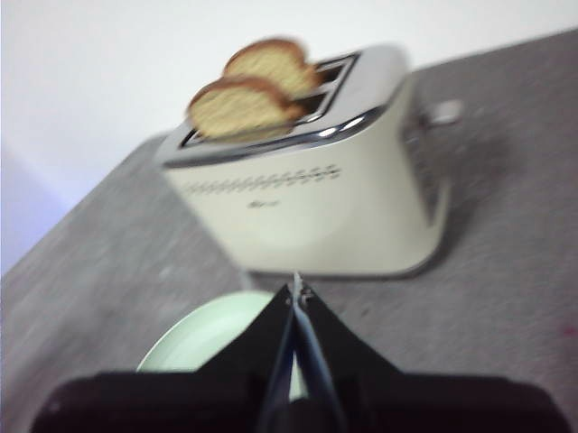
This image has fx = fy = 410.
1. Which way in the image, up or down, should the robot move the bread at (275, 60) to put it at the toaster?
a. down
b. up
a
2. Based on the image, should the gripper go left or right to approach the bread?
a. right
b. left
b
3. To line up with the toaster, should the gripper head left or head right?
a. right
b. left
a
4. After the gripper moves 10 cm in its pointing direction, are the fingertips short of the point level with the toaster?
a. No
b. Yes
b
